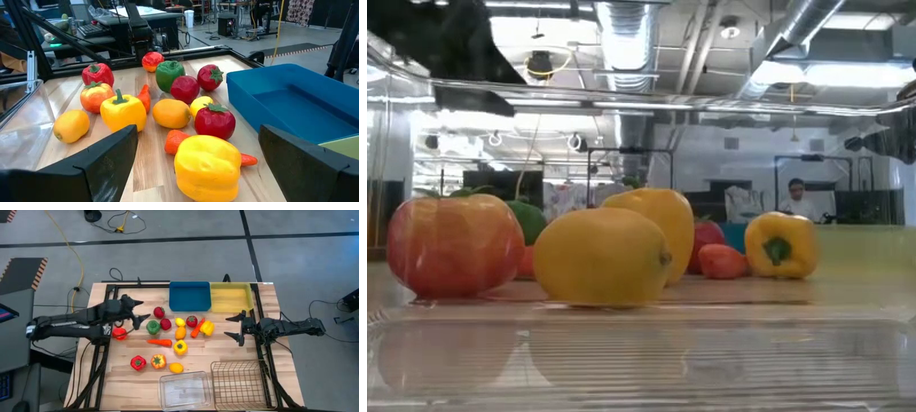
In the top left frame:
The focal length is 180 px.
| the yellow pepper located at x=207, y=167 camera depth (centimeters) | 20 |
| pixel x=92, y=180 ↔ the yellow pepper located at x=207, y=167 distance (centimeters) | 16 |
| less depth (pixel x=346, y=57 vs pixel x=233, y=90) | pixel x=233, y=90 |
